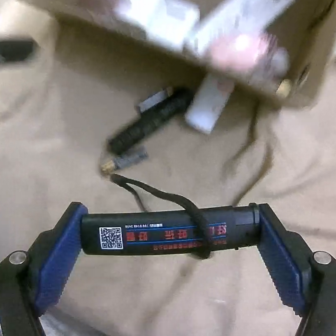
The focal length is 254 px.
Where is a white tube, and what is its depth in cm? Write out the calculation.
Pixel: (210, 103)
Edge pixels: (195, 95), (223, 109)
Size in the image = √((223 - 195)² + (109 - 95)²) = 31 px
Actual size ≈ 2.8 cm
Distance = focal length · actual size / size in the image = 254 · 2.8 / 31 = 22.9 cm
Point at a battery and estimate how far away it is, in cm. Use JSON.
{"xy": [128, 161], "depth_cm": 22.7}
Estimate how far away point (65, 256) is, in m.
0.081
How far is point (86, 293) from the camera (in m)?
0.199
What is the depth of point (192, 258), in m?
0.200
